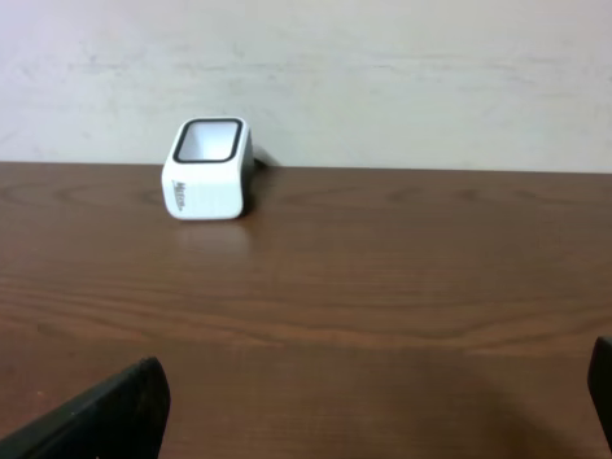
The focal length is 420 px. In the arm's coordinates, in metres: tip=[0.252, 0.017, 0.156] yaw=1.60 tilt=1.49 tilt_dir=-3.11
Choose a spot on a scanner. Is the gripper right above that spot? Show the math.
Scanner: pixel (205, 169)
Spot straight below the gripper: below the image
Error right in the image ~ -0.177 m
Error up in the image ~ 0.359 m
Image right, in the arm's axes = (cos(yaw), sin(yaw)) = (cos(1.60), sin(1.60)) = (-0.029, 1.000)
Image up, in the arm's axes = (-sin(yaw), cos(yaw)) = (-1.000, -0.029)
Move = error right * image right + error up * image up = -0.177 * (-0.029, 1.000) + 0.359 * (-1.000, -0.029) = (-0.354, -0.187) m
Goal = tip + move = (0.252, 0.017) + (-0.354, -0.187) = (-0.102, -0.170) m
Distance to move = sqrt((-0.354)**2 + (-0.187)**2) = 0.400 m
Lined up (within 0.02 m)? 0.400 >= 0.02, so no
